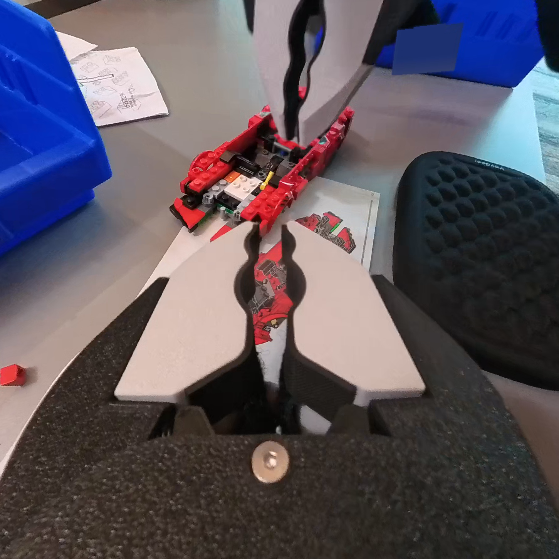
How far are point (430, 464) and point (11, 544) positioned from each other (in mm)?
64

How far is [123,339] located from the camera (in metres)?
0.08

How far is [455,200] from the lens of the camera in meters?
0.23

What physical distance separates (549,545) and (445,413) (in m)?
0.02

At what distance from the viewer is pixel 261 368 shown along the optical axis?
16.3 cm

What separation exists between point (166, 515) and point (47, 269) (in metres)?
0.18

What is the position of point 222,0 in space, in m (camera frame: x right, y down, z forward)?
(-0.086, -0.421, 0.419)

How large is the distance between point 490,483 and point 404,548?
0.066ft

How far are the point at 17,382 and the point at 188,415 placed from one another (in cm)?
13.2

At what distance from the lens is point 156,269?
0.608 feet

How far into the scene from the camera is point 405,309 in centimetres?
8.6

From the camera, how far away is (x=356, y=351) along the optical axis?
7.5 centimetres

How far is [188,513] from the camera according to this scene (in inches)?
1.90

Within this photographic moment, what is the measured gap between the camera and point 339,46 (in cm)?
13.0

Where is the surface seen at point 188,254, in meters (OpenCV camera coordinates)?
(-0.058, -0.017, 0.193)

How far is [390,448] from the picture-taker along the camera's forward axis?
0.181ft

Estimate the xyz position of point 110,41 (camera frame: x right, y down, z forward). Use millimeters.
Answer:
(-192, -272, 318)
